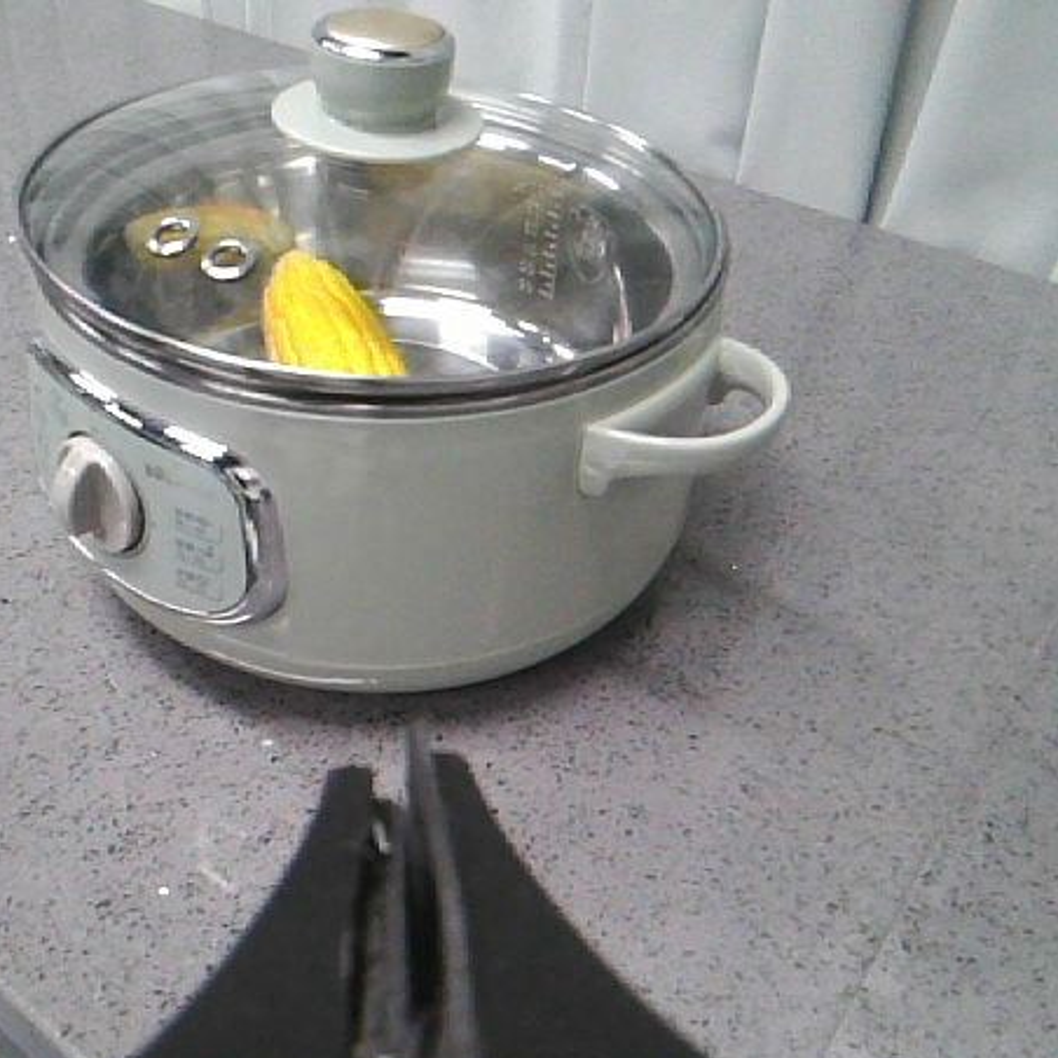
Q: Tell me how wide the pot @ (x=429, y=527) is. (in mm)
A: The real-world width of the pot @ (x=429, y=527) is close to 244 mm.
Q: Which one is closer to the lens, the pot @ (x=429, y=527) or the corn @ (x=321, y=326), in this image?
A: Of the corn @ (x=321, y=326) and the pot @ (x=429, y=527), the one nearer the lens is the pot.
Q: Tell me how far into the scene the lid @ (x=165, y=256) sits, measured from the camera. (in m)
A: Seen from the camera, the lid @ (x=165, y=256) lies at a depth of 0.436 m.
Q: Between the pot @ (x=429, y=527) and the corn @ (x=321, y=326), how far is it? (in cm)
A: In the real scene, the corn @ (x=321, y=326) and the pot @ (x=429, y=527) are separated by 12.3 cm, point to point.
